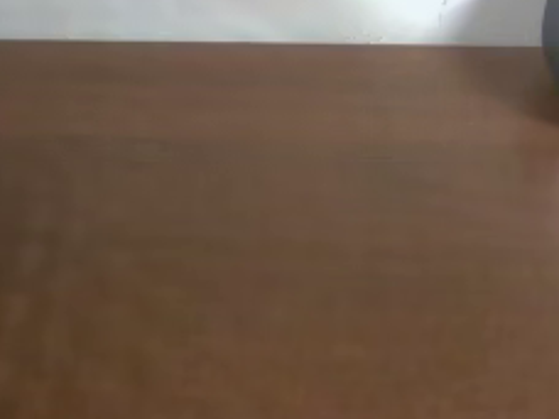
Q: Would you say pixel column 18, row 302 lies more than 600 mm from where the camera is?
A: no
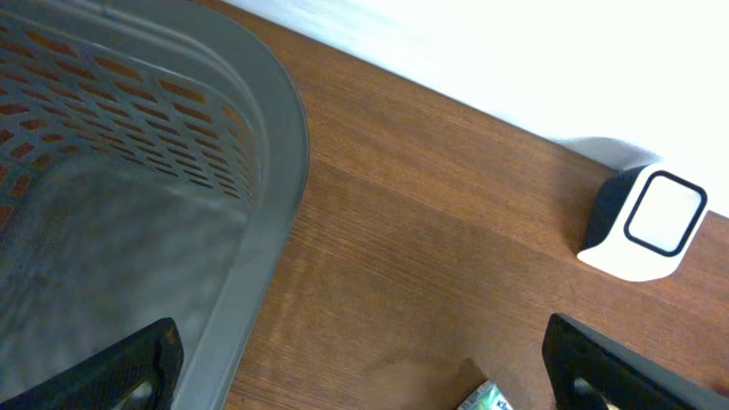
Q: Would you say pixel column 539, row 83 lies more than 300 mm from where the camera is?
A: yes
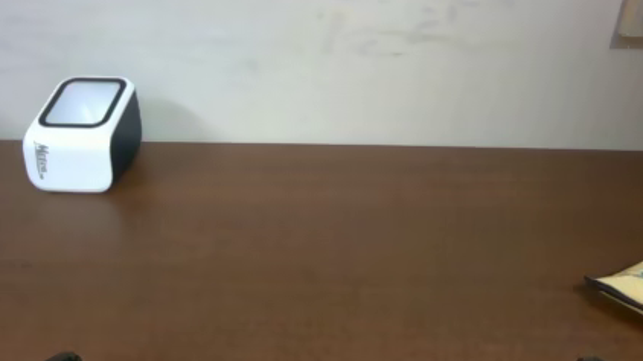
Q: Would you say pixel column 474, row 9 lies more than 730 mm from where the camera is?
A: no
